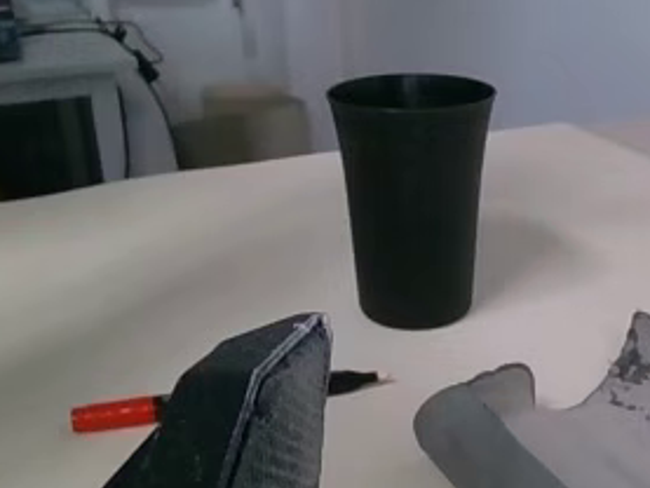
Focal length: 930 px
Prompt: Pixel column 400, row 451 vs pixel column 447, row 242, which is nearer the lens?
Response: pixel column 400, row 451

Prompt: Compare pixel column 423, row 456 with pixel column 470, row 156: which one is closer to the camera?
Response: pixel column 423, row 456

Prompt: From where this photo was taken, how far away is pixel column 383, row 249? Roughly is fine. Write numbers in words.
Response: forty-five centimetres

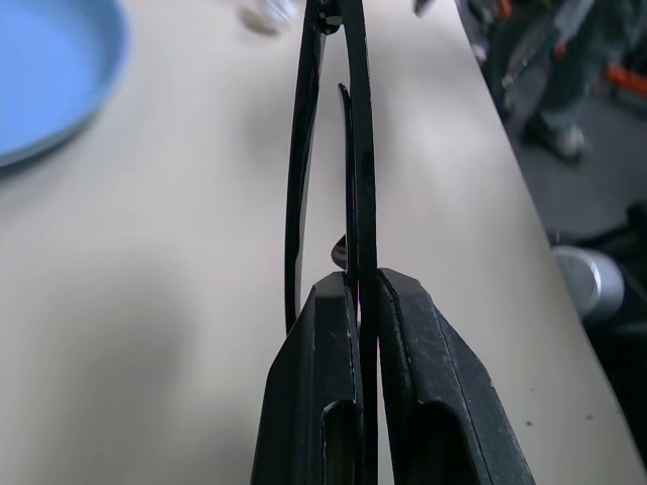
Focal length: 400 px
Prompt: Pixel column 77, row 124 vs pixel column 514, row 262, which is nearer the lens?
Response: pixel column 77, row 124

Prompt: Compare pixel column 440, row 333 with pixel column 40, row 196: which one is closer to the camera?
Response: pixel column 440, row 333

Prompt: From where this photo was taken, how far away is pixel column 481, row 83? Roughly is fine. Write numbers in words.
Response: thirty-two centimetres

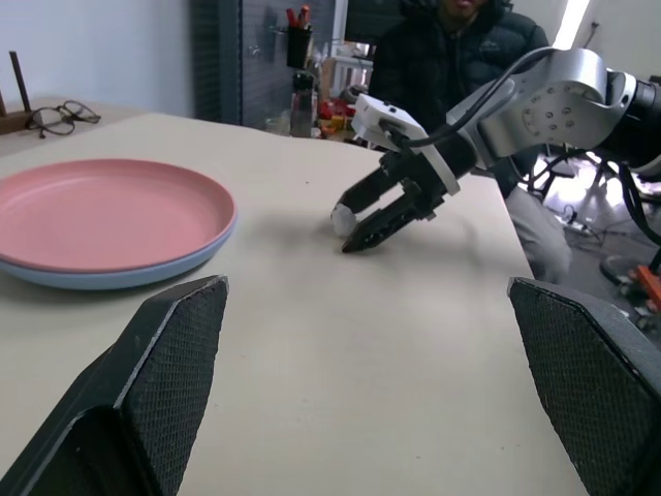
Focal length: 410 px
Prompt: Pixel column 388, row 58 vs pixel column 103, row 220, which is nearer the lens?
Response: pixel column 103, row 220

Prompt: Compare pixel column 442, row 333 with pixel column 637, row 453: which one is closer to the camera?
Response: pixel column 637, row 453

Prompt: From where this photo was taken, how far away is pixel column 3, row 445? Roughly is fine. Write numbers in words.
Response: eighteen centimetres

